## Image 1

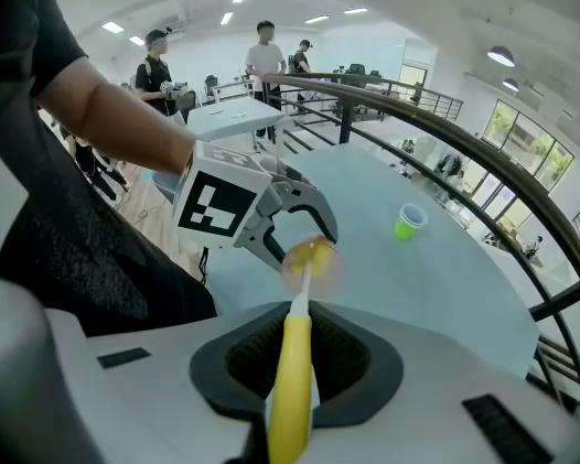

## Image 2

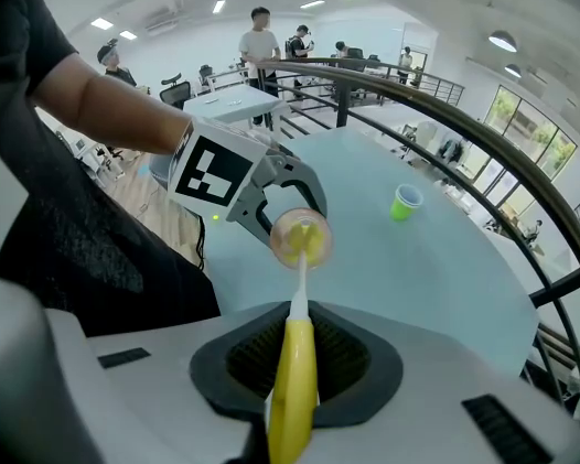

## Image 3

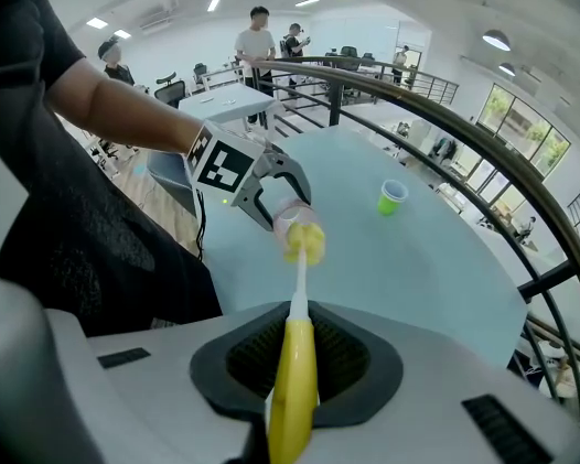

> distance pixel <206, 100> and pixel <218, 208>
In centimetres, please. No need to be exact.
151cm
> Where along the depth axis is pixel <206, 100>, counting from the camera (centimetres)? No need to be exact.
124cm
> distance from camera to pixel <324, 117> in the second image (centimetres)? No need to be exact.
228cm
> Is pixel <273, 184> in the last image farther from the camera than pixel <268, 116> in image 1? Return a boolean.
false
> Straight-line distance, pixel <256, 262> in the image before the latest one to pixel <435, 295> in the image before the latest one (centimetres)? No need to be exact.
45cm
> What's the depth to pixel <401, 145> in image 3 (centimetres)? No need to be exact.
63cm
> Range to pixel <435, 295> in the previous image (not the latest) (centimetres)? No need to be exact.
31cm
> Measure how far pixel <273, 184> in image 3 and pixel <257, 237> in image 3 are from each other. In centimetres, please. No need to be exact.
20cm
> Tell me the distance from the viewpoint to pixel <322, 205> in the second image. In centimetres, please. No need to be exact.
22cm
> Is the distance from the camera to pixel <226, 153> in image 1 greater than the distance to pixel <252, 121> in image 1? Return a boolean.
false
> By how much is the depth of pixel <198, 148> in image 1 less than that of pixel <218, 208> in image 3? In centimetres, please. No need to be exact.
38cm
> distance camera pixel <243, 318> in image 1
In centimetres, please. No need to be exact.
8cm
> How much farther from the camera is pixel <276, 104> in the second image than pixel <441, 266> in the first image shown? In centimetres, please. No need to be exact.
73cm
